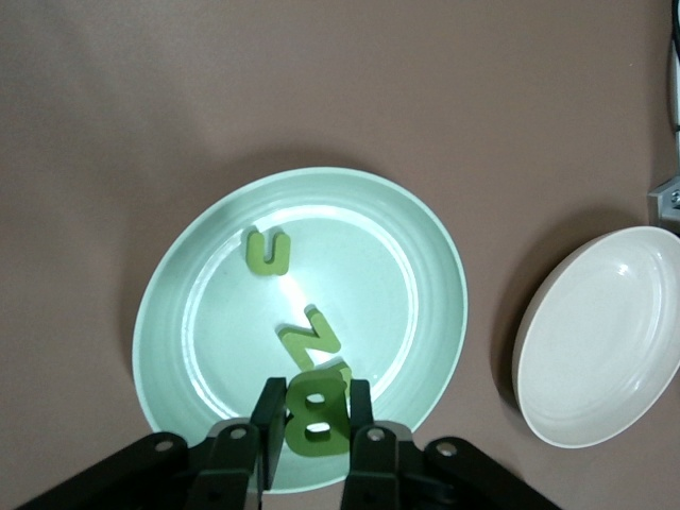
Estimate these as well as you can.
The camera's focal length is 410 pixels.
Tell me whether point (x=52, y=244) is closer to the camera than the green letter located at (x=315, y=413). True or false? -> false
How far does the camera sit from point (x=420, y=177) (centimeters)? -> 26.4 centimeters
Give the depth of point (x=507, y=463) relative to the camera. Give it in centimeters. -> 36.6 centimeters
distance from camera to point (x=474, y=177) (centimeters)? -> 28.0 centimeters
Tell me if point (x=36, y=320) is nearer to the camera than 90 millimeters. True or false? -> false
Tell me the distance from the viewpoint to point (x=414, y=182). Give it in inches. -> 10.4 inches
